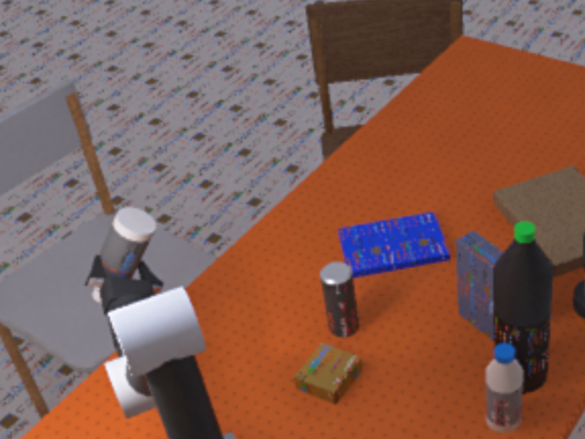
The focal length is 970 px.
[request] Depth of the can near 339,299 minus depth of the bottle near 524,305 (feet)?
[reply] Something like 0.7 feet.
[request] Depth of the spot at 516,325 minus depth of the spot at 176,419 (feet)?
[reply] Something like 0.7 feet.
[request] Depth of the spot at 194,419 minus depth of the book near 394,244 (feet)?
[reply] Something like -2.0 feet.
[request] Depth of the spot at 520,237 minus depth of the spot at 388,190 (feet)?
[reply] Something like -2.0 feet.
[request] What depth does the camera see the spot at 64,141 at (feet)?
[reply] It's roughly 8.2 feet from the lens.
